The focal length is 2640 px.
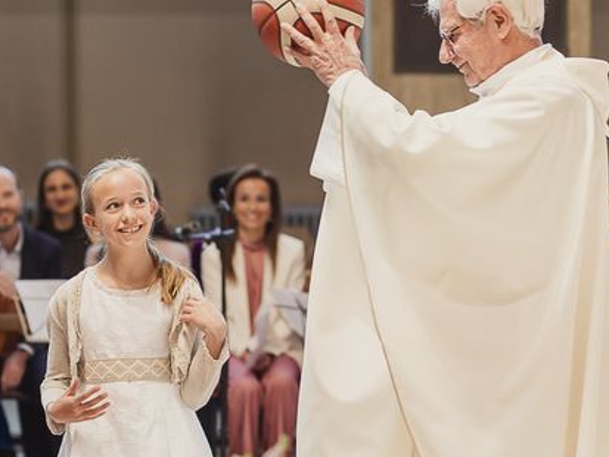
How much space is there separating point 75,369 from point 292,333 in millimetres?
4611

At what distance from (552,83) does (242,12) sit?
44.1ft

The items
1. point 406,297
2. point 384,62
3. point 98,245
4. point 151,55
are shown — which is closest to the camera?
point 406,297

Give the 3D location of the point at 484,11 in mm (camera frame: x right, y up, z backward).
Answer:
(399, 482, -5865)

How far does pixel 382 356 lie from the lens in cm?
585

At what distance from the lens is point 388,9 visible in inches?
512

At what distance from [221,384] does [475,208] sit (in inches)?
186

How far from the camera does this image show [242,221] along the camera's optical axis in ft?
36.9

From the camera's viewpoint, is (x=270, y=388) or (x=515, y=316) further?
(x=270, y=388)

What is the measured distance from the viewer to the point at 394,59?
1297 cm

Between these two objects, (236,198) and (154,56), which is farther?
(154,56)

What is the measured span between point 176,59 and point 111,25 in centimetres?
53

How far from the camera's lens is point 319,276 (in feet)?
19.5

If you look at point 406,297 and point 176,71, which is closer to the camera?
point 406,297

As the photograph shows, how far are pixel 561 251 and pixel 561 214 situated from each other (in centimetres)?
8

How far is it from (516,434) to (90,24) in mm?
13465

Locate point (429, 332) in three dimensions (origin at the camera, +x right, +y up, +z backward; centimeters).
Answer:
(28, -23, -582)

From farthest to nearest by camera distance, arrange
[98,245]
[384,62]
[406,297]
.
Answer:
[384,62], [98,245], [406,297]

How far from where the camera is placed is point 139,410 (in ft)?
21.0

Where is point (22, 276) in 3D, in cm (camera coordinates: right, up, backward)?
(-119, -20, -1116)

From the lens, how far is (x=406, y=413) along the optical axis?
19.0 ft

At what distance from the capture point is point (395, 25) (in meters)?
13.0

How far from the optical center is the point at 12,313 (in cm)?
1107
